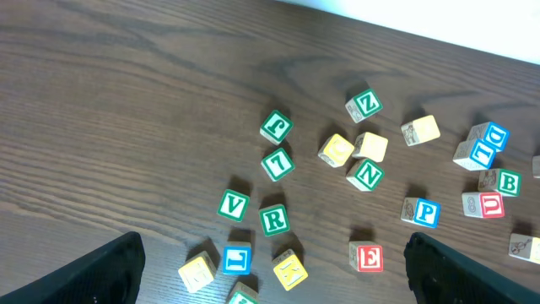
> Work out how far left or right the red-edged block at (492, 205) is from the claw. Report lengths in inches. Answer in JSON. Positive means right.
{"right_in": 10.9}
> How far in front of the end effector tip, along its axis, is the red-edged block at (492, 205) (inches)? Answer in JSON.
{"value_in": 8.1}
